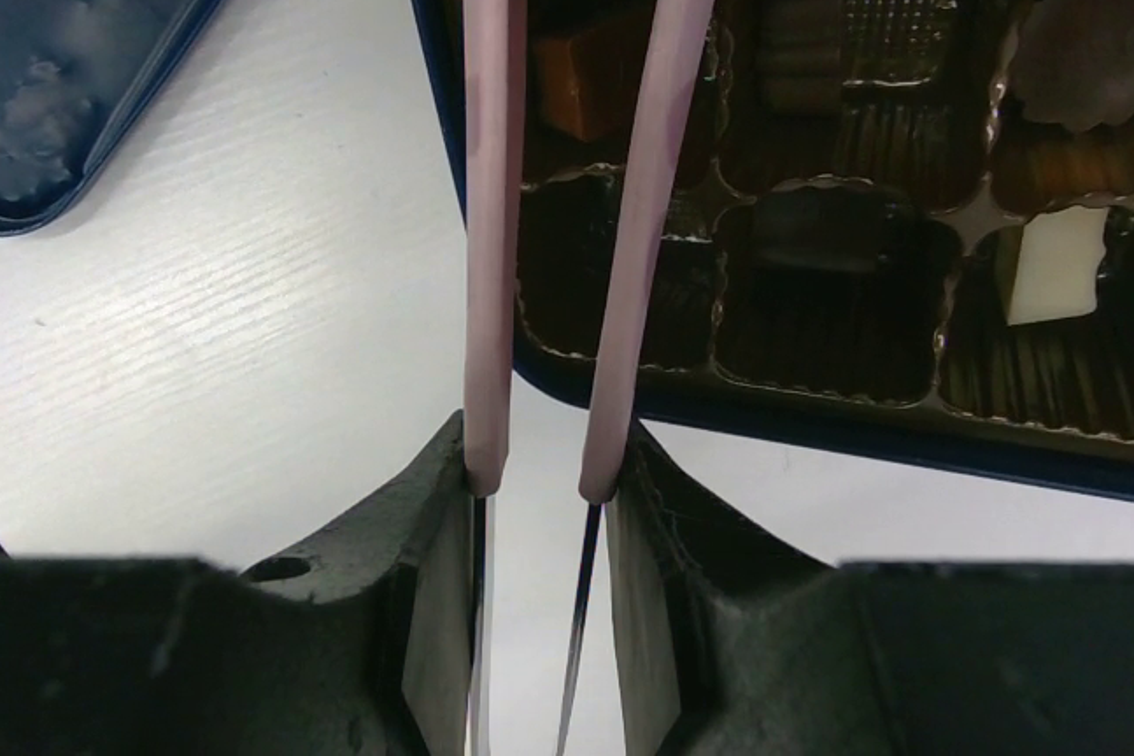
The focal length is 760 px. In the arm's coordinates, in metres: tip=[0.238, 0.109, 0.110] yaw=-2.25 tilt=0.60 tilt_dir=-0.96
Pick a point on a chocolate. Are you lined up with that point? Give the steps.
Chocolate: pixel (1115, 35)
Going straight down, the gripper lands at: (528, 387)
Gap right in the image: about 0.089 m
Gap up in the image: about 0.071 m
Image right, in the arm's axes = (cos(yaw), sin(yaw)) = (cos(-2.25), sin(-2.25)) = (-0.628, -0.778)
Image up, in the arm's axes = (-sin(yaw), cos(yaw)) = (0.778, -0.628)
Move = gap right * image right + gap up * image up = 0.089 * (-0.628, -0.778) + 0.071 * (0.778, -0.628) = (-0.001, -0.114) m
Goal = tip + move = (0.238, 0.109) + (-0.001, -0.114) = (0.237, -0.005) m
Length of the move = sqrt((-0.001)^2 + (-0.114)^2) = 0.114 m
Lined up (within 0.02 m)? 0.114 >= 0.02, so no
